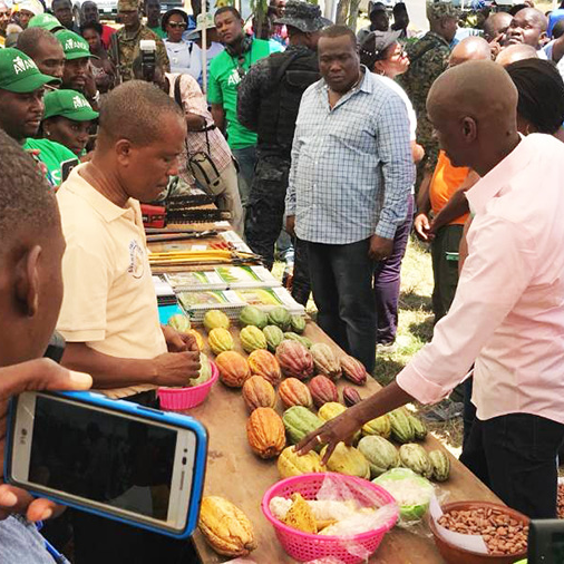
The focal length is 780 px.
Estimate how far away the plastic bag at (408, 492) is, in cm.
268.8
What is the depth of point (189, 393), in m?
3.377
